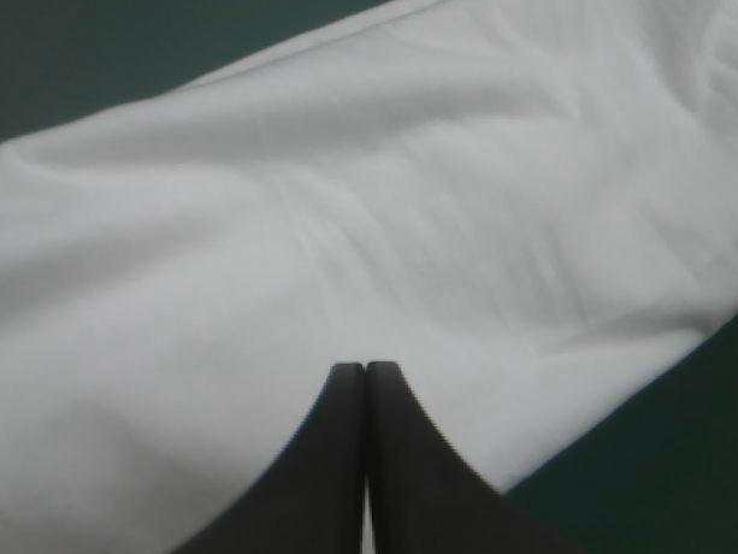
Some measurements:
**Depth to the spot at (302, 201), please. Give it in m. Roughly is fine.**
0.19

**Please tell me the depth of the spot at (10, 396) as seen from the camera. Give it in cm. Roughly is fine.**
16

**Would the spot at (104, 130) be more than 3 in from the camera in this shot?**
Yes.

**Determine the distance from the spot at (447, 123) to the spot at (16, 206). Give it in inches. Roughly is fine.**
6

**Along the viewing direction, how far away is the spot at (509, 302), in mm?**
217

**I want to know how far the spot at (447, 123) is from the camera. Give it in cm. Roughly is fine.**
22

